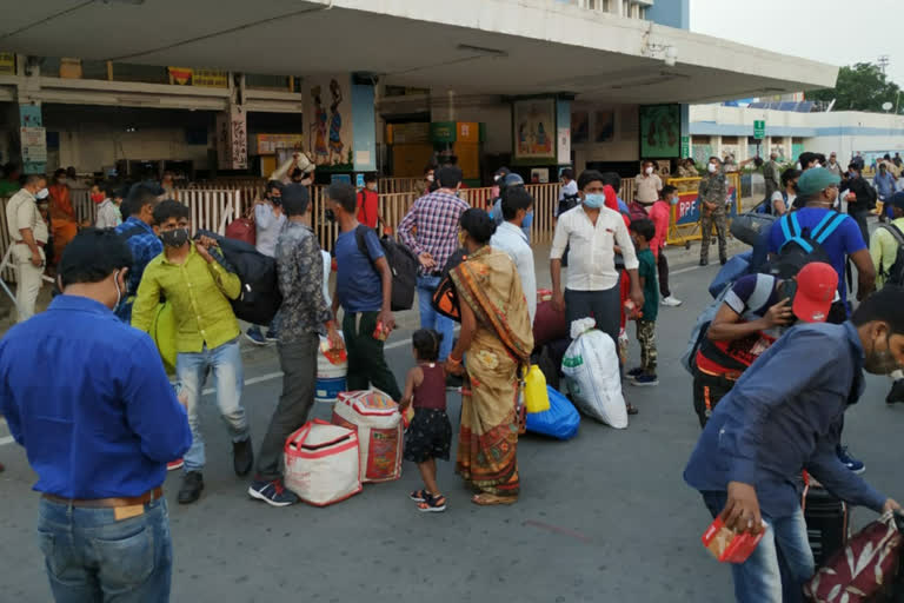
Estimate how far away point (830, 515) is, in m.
3.20
